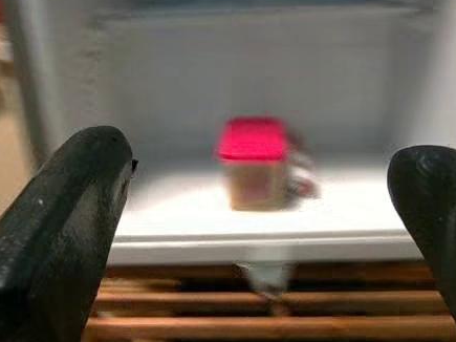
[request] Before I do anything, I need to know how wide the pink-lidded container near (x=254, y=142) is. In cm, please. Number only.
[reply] 6.0
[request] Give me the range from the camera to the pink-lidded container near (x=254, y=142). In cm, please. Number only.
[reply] 43.4
